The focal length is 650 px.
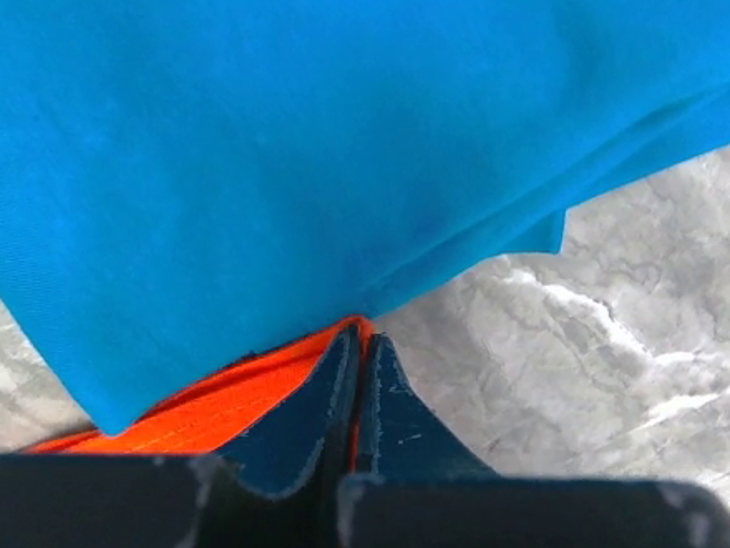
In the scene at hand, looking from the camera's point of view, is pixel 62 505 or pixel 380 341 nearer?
pixel 62 505

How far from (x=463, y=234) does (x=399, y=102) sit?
0.104ft

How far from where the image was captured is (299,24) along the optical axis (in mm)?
119

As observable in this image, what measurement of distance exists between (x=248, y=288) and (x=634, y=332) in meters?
0.107

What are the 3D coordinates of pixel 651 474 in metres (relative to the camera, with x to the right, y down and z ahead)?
(0.086, 0.060, 0.190)

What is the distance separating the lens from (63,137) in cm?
11.5

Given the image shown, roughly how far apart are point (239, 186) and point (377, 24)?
0.040 metres

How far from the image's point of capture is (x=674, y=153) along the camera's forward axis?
154mm

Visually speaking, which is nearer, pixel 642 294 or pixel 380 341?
pixel 380 341

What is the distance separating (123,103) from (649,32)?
3.99 inches

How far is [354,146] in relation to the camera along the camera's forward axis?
12.7cm

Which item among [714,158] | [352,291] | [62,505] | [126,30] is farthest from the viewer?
[714,158]

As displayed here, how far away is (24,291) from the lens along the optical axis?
12.5 centimetres

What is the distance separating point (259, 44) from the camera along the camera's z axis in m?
0.119

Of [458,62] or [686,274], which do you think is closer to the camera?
[458,62]

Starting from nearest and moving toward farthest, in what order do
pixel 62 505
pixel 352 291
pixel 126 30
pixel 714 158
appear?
pixel 62 505
pixel 126 30
pixel 352 291
pixel 714 158

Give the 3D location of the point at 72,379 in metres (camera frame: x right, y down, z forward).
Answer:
(-0.059, 0.021, 0.134)

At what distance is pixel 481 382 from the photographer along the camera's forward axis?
0.173 metres

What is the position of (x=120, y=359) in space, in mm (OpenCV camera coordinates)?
(-49, 17, 133)

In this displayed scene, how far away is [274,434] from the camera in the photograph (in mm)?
89

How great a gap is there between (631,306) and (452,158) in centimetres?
7.5

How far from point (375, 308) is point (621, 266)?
0.230ft

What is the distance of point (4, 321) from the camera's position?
0.496 feet
